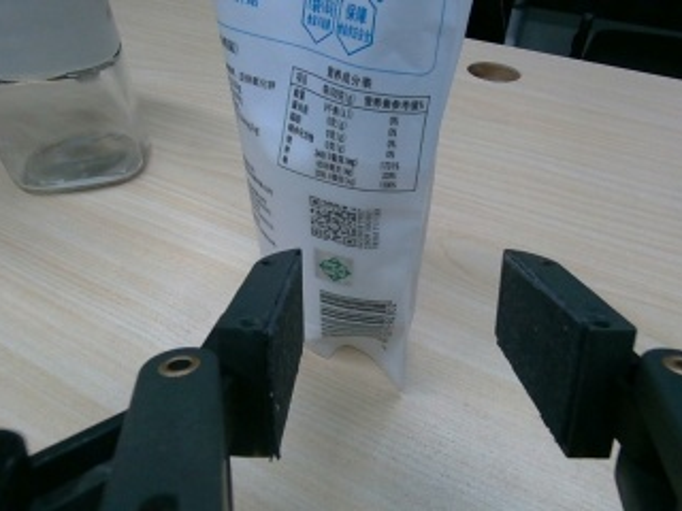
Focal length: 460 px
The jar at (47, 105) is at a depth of 0.241 m.
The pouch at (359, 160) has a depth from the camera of 0.116 m.
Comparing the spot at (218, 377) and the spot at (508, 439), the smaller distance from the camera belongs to the spot at (218, 377).
